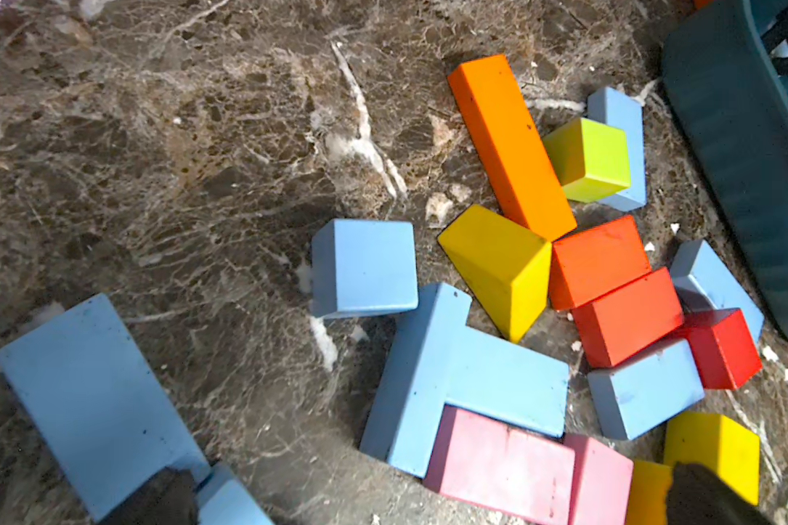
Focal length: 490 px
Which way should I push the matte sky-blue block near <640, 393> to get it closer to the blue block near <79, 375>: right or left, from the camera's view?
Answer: Left.
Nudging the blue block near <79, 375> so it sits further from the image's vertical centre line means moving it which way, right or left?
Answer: Left.
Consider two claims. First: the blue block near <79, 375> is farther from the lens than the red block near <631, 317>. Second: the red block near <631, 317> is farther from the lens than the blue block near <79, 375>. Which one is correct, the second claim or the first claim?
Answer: The second claim.
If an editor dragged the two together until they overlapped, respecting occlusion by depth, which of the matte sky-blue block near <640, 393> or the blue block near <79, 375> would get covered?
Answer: The matte sky-blue block.
